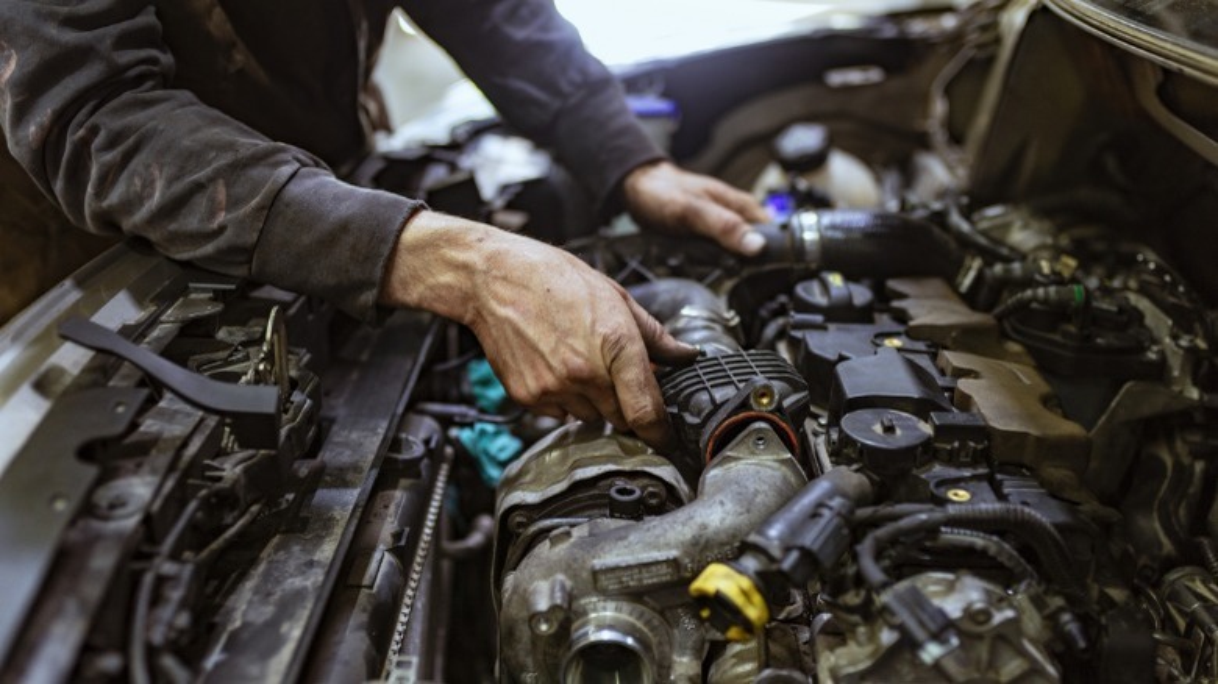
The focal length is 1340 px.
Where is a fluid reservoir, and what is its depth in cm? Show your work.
Position in the image: (814, 174)
Opposite edges: (762, 169), (878, 185)
Apparent span = sqrt((878 - 762)^2 + (185 - 169)^2) = 117 px
Real span ≈ 13.0 cm
Distance = focal length * real span / apparent span = 1340 * 13.0 / 117 = 148.9 cm
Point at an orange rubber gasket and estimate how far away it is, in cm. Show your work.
Position in the image: (751, 417)
Opposite edges: (711, 433), (794, 430)
Apparent span = sqrt((794 - 711)^2 + (433 - 430)^2) = 83 px
Real span ≈ 5.4 cm
Distance = focal length * real span / apparent span = 1340 * 5.4 / 83 = 87.2 cm
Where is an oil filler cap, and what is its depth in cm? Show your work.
Position in the image: (886, 439)
Opposite edges: (842, 431), (928, 450)
Apparent span = sqrt((928 - 842)^2 + (450 - 431)^2) = 88 px
Real span ≈ 5.3 cm
Distance = focal length * real span / apparent span = 1340 * 5.3 / 88 = 80.7 cm
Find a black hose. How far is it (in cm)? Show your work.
Position in the image: (973, 520)
Opposite edges: (868, 533), (1065, 545)
Apparent span = sqrt((1065 - 868)^2 + (545 - 533)^2) = 197 px
Real span ≈ 11.2 cm
Distance = focal length * real span / apparent span = 1340 * 11.2 / 197 = 76.2 cm
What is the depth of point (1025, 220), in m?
1.203
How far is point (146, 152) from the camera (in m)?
0.896
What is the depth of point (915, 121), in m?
1.597
